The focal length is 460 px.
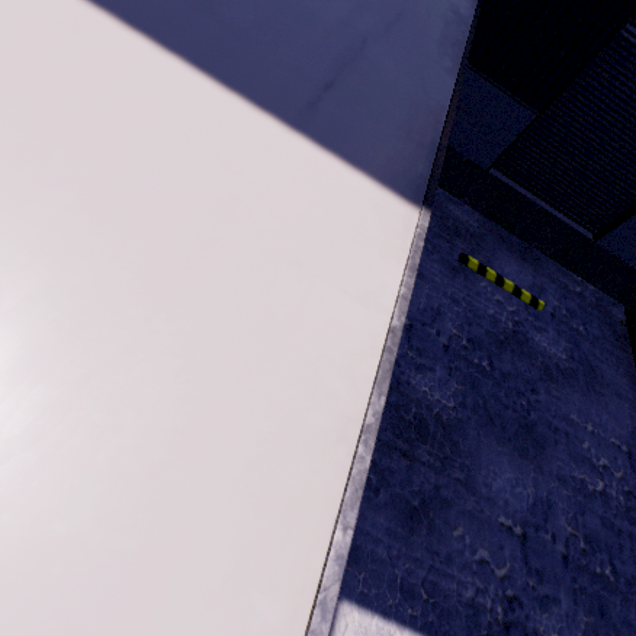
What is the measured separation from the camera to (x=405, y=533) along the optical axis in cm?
611

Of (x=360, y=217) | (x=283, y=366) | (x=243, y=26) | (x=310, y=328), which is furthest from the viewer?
(x=243, y=26)

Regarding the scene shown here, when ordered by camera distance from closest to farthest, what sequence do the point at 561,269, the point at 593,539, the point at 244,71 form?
the point at 244,71 < the point at 593,539 < the point at 561,269

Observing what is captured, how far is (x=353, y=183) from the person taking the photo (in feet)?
8.17

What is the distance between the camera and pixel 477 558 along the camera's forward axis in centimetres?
632

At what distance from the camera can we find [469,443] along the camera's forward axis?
724 cm

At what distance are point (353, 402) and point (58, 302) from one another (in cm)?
103

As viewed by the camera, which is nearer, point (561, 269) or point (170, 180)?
point (170, 180)

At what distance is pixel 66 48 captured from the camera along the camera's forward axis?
212cm

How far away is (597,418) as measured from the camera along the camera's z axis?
876cm

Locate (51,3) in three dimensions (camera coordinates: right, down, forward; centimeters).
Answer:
(-128, -153, 224)

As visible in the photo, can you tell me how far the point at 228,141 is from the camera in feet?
7.36

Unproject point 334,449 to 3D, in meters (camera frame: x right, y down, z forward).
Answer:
(0.06, 0.44, 1.62)

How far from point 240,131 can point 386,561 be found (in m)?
5.38

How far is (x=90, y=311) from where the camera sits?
1.53 meters

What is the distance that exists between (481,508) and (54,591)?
21.8ft

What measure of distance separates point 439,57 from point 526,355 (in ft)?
21.0

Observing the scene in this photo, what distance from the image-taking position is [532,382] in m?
8.54

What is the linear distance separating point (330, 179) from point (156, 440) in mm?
1578

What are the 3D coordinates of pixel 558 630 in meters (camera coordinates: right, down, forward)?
(3.20, 4.11, 6.26)

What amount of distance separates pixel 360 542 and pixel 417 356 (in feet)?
9.92

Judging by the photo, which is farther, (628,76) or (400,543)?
(628,76)

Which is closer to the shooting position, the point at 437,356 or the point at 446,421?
the point at 446,421
